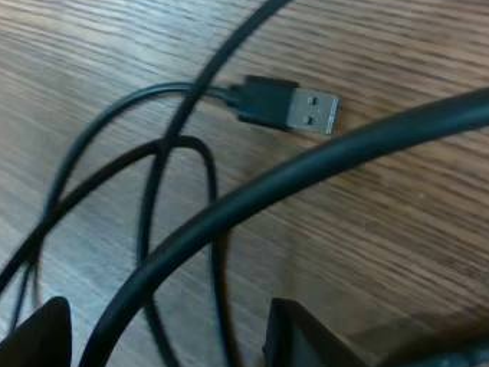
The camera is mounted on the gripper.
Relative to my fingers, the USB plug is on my right.
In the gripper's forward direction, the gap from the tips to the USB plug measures 0.06 metres.
